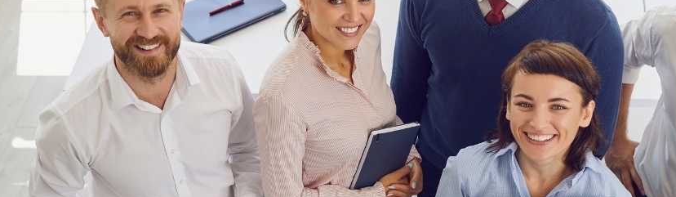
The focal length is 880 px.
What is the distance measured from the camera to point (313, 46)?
201 cm

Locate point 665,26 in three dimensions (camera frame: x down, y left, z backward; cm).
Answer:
(-18, -82, -219)

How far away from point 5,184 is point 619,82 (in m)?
2.59

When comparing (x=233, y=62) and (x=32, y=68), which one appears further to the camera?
(x=32, y=68)

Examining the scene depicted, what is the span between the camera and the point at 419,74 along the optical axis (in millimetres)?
2322

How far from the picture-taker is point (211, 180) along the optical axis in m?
2.30

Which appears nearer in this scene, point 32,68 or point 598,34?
point 598,34

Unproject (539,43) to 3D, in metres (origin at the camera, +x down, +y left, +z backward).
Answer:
(-0.12, -0.43, -1.88)

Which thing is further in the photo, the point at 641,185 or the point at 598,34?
the point at 641,185

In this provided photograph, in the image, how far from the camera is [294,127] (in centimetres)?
202

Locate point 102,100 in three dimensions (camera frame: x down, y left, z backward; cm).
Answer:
(1, 55, -206)

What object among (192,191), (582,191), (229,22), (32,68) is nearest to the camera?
(582,191)

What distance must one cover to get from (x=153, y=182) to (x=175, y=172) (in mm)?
59

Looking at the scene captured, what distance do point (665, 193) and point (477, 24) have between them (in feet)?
2.39

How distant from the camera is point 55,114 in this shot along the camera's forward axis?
205 cm

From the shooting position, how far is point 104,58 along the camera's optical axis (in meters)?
3.09

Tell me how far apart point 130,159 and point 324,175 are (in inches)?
18.5

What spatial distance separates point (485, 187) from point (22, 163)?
246 cm

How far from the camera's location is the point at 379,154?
2.15 meters

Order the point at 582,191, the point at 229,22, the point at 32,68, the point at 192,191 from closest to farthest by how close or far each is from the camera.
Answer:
the point at 582,191 → the point at 192,191 → the point at 229,22 → the point at 32,68

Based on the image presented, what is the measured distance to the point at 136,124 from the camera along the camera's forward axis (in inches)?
82.5

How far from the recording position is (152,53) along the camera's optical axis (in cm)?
198

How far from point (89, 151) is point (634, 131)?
5.83ft
